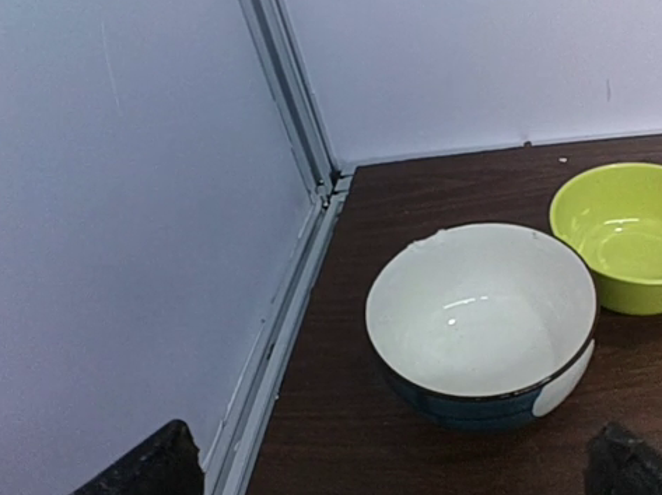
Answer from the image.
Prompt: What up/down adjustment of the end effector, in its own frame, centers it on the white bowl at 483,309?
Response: down by 2.8 inches

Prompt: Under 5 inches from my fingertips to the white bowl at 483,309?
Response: no

